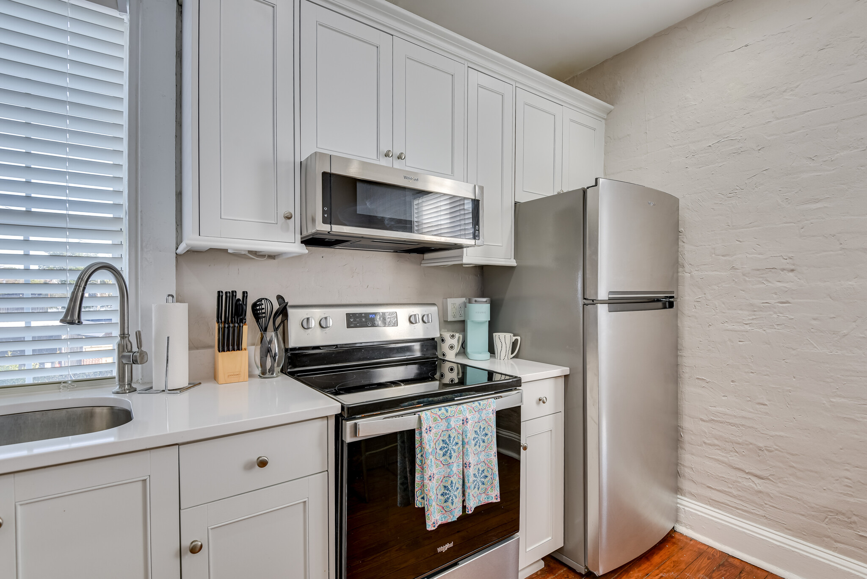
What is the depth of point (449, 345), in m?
2.19
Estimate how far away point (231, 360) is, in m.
1.58
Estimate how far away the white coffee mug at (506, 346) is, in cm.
216.4
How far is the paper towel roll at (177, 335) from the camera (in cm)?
143.9
